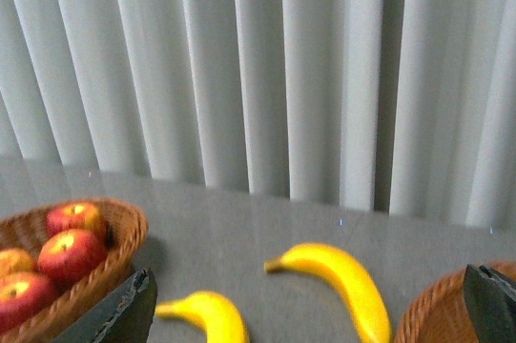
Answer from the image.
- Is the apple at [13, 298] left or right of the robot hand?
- I'd say left.
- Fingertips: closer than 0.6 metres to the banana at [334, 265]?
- yes
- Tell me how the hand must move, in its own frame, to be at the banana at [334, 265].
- You'd move 66 millimetres to the right, 216 millimetres down and 253 millimetres forward.
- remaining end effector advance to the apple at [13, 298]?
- Close to 181 millimetres.
